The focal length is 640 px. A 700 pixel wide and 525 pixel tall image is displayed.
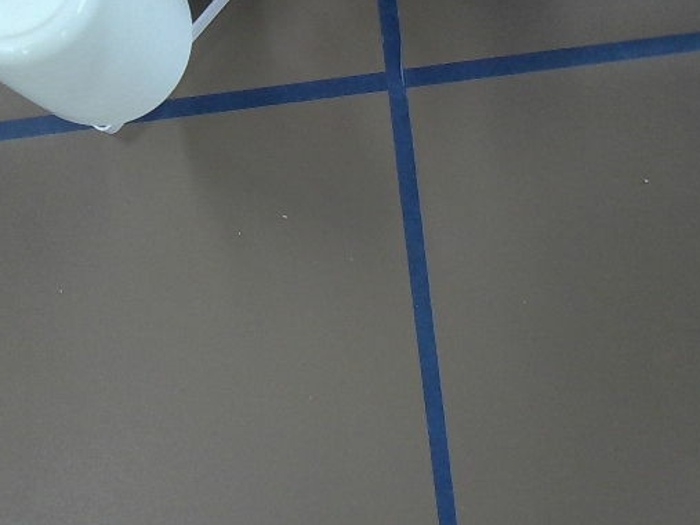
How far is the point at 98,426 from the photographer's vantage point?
0.345 meters

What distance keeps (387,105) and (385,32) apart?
0.037 m

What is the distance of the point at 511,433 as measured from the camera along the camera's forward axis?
1.166 feet

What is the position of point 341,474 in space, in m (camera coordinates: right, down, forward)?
(-0.005, 0.116, 0.353)

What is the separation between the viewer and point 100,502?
34.9 centimetres

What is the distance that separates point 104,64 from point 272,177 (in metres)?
0.145

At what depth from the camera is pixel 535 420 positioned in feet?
1.165

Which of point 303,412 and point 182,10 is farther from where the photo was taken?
point 303,412

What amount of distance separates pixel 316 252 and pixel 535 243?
116 millimetres

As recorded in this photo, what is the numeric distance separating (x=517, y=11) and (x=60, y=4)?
240mm

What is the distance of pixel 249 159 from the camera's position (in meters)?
0.335

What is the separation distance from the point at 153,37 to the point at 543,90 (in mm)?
209

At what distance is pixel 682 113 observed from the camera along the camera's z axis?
0.343 m

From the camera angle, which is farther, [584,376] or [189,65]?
[584,376]

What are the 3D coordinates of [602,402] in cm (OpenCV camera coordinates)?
(13.7, 7.6, 35.6)

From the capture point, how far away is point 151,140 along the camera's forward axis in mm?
332

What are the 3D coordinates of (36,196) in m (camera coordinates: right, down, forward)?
(-0.166, -0.035, 0.332)

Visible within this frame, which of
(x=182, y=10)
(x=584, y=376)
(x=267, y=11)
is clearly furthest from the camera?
(x=584, y=376)

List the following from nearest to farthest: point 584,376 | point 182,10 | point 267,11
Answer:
point 182,10
point 267,11
point 584,376

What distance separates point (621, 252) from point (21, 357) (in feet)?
1.072

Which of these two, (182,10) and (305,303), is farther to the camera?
(305,303)

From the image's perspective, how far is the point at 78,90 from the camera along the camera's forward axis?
20.5 centimetres

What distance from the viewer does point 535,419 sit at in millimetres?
355
